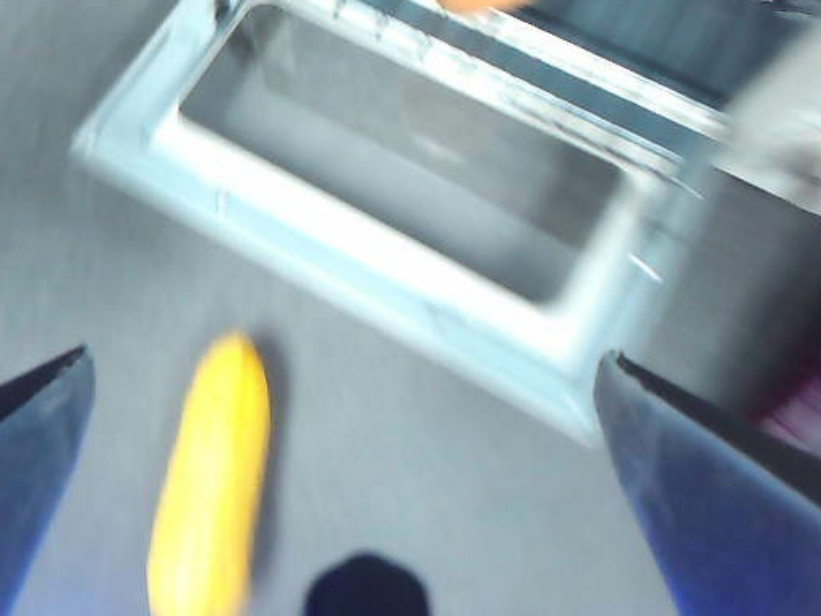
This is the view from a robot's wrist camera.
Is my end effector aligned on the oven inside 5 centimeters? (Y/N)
N
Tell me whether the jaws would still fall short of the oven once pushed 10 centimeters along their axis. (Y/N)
Y
